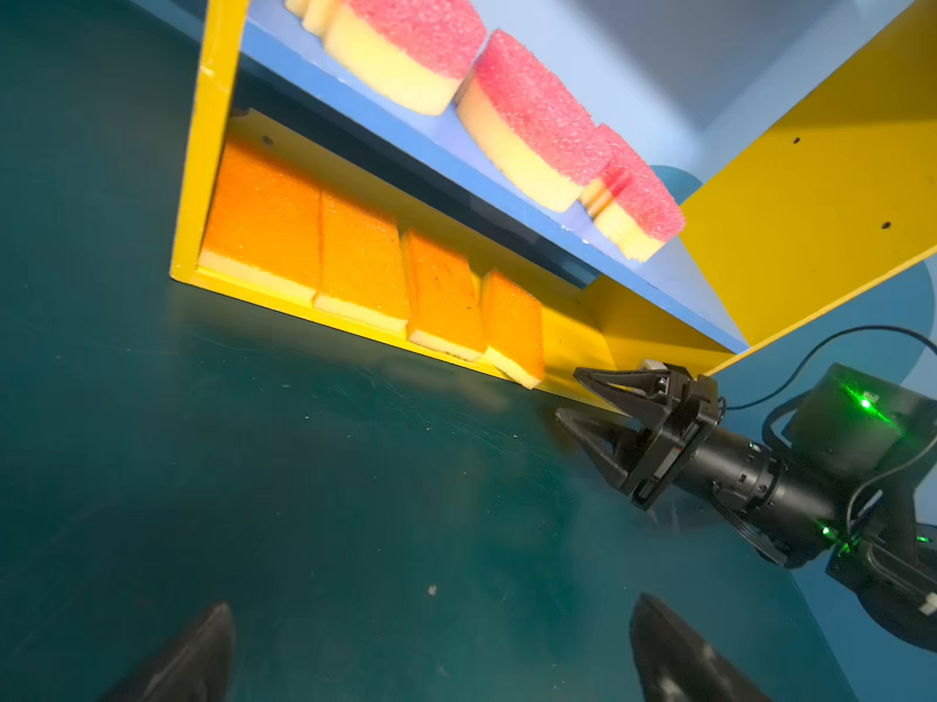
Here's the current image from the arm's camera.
Input: So is the orange sponge @ (446, 325) left of the fingers, or right of them? Tell me briefly.
Output: Pretty sure it's right.
Input: If the gripper moves 300 millimeters in the direction it points, is it still short of the orange sponge @ (446, 325), or not? True or false?
Output: False.
